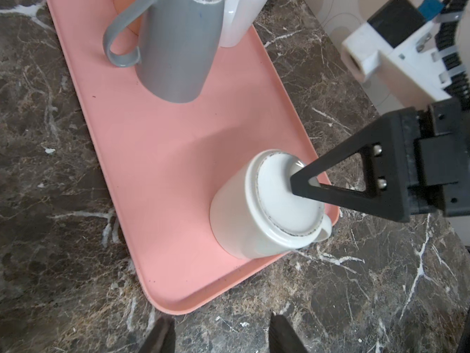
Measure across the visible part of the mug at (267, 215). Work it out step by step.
Real size ≈ 7.4 cm
Edge pixels: (247, 165), (282, 253)
Size in pixels = √((282 - 247)² + (253 - 165)²) = 95 px
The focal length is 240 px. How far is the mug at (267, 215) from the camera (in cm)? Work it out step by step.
Distance = focal length · real size / size in pixels = 240 · 7.4 / 95 = 18.7 cm
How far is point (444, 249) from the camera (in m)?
0.42
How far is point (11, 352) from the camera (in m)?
0.16
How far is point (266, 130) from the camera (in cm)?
32.2
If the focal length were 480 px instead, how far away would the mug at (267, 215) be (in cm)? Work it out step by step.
Distance = focal length · real size / size in pixels = 480 · 7.4 / 95 = 37.4 cm
